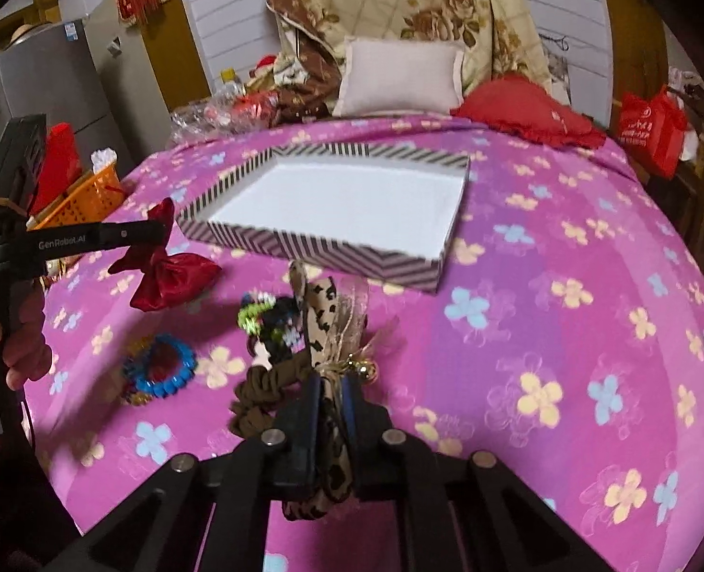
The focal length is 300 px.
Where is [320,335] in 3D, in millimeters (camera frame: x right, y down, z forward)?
(-15, 23, 136)

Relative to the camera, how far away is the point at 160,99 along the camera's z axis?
1122mm

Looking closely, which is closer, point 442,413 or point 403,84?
point 442,413

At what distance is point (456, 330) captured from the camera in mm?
203

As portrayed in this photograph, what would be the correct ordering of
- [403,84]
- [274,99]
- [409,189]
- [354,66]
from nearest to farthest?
[409,189] < [403,84] < [354,66] < [274,99]

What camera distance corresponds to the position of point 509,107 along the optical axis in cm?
52.7

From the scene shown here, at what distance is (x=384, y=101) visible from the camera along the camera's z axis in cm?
76.6

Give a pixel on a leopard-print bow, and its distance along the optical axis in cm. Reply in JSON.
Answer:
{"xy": [318, 307], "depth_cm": 14.6}

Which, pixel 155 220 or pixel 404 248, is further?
pixel 404 248

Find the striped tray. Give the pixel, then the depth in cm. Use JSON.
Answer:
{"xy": [291, 243], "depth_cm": 25.8}

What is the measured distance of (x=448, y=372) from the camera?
0.180 metres

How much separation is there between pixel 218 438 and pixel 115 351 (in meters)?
0.173

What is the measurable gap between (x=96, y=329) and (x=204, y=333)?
0.184 m

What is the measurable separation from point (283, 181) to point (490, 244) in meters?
0.308

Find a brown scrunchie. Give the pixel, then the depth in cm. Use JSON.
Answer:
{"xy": [263, 394], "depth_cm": 15.4}

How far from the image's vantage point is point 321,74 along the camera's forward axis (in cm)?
80.7

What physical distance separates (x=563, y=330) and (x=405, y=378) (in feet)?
0.448

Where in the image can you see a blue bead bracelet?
(167, 367)

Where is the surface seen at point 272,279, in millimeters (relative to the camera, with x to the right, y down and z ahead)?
(-74, -6, 267)

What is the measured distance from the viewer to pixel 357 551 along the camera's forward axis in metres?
0.107

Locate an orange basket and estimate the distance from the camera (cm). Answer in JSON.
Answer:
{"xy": [85, 200], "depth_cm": 46.7}

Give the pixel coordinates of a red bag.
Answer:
(650, 125)

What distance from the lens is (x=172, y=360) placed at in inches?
8.23
